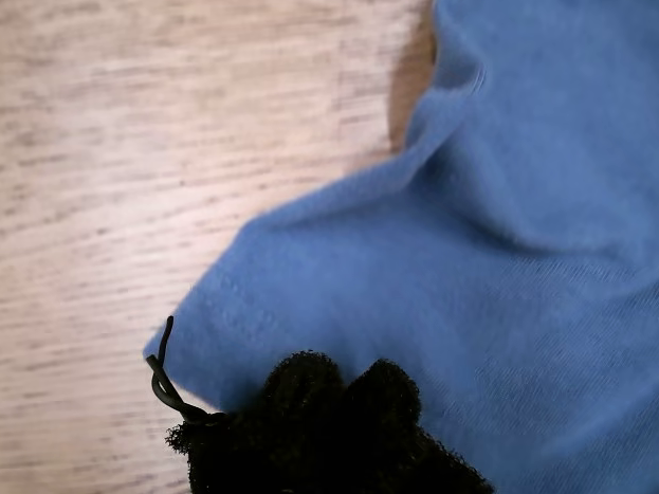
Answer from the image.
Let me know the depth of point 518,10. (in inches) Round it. 4 in.
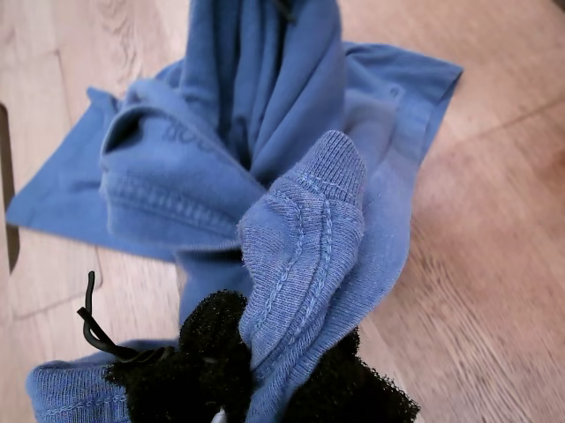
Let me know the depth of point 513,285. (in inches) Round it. 9 in.
